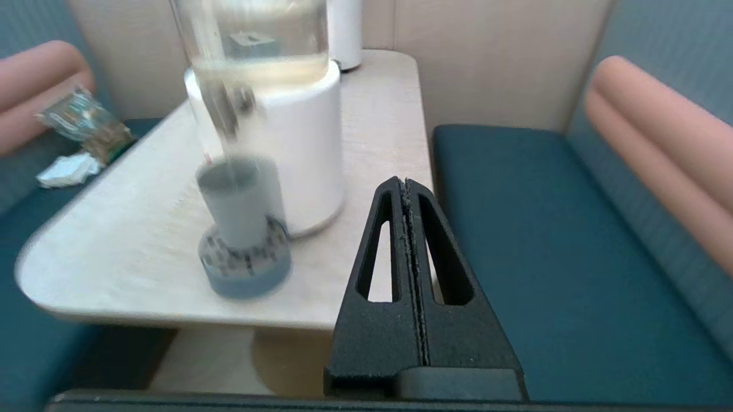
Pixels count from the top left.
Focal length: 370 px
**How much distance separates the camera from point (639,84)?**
~40.2 inches.

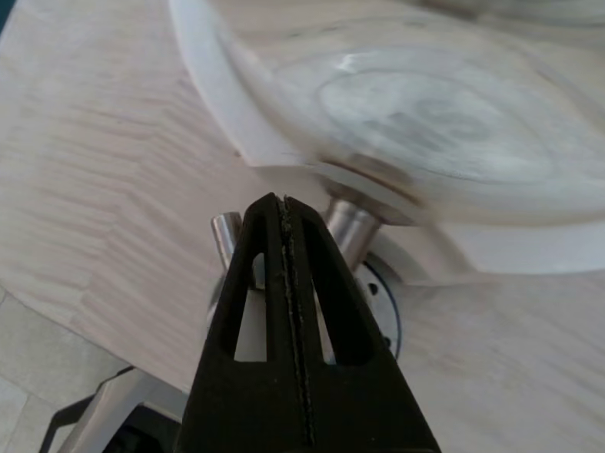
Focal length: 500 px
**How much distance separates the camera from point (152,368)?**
~15.1 inches.

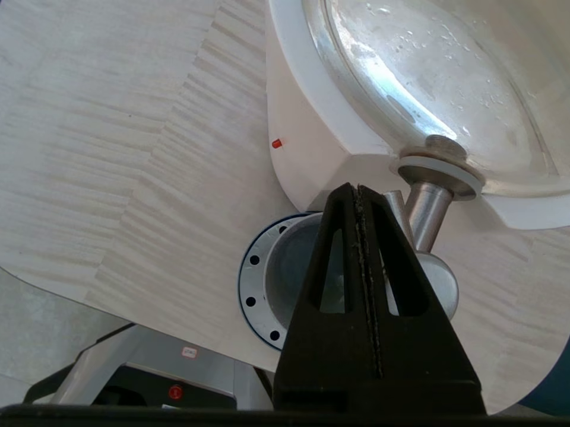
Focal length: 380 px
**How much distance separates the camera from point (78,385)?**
~33.8 inches.

